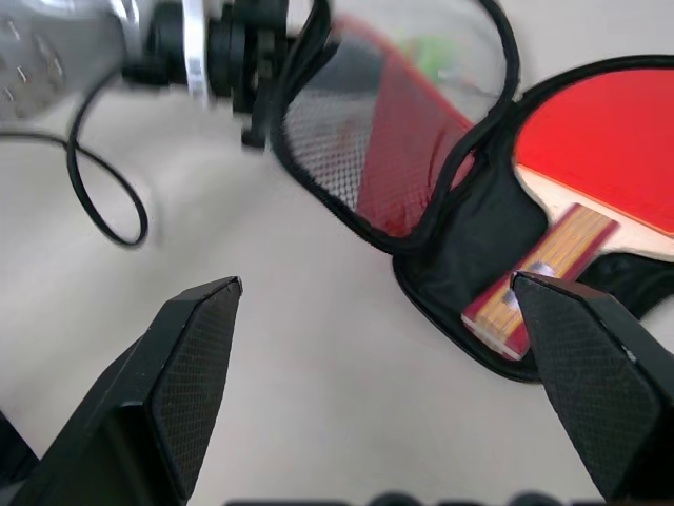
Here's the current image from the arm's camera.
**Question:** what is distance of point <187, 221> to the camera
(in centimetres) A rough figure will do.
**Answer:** 31

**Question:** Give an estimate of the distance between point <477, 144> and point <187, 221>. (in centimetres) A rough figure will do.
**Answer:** 22

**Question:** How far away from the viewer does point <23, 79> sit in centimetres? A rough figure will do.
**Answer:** 19

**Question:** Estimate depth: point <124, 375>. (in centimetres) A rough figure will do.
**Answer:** 6

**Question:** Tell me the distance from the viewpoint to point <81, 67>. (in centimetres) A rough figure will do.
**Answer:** 21

